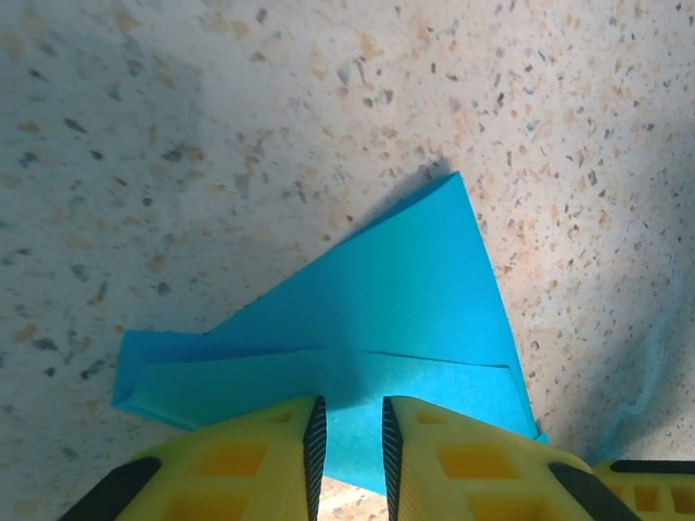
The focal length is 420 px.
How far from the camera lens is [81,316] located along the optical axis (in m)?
0.07

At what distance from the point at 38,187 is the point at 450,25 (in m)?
0.08

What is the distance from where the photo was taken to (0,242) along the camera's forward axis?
6.0 cm

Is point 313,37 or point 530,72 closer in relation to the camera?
point 313,37

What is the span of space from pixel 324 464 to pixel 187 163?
2.91 inches

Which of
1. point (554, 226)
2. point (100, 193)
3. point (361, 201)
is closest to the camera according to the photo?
point (100, 193)

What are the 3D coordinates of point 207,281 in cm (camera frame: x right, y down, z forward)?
(-2.5, 0.4, 7.6)

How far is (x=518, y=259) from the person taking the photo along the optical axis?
115 millimetres

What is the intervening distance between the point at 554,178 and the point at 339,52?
0.229ft

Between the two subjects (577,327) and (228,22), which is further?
(577,327)

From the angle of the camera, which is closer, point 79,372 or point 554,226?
point 79,372

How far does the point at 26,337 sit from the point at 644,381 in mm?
208

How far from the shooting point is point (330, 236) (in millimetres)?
85

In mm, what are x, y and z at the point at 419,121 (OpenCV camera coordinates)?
(15, -29, 88)

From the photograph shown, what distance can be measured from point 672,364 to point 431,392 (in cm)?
14.1

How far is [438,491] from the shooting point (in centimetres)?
5.6

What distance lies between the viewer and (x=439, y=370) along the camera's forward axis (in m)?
0.11

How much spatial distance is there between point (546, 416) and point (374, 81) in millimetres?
125

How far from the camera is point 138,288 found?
7.0 cm

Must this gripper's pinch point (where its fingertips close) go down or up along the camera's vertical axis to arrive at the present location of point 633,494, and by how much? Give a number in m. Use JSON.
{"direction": "down", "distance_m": 0.048}

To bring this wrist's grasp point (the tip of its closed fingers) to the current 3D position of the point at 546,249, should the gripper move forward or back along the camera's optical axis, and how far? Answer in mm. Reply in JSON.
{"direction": "forward", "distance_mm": 26}

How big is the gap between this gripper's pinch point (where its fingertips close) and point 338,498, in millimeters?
30

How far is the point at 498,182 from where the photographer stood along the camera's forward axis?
10.3 cm

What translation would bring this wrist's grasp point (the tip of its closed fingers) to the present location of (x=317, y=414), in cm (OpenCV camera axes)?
(-0.7, -0.3, -0.9)

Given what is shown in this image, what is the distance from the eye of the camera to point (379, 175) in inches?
3.42

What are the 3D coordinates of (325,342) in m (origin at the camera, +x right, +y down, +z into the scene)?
(-0.005, 0.017, 0.089)

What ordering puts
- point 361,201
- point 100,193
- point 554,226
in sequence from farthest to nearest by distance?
point 554,226 → point 361,201 → point 100,193
